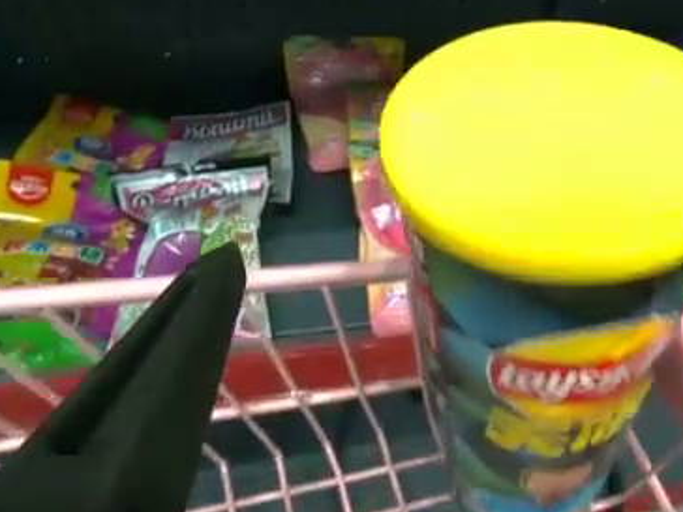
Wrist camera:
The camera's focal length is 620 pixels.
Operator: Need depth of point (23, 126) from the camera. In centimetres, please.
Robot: It's about 58.0 centimetres away.
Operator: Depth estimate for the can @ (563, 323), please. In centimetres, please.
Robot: 10.5 centimetres, roughly.
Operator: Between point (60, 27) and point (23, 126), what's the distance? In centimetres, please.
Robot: It comes to 9.3 centimetres.
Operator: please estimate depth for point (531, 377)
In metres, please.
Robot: Maybe 0.120 metres.
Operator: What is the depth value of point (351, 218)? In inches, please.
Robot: Point (351, 218) sits about 19.5 inches away.
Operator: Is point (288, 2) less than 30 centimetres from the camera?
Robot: no
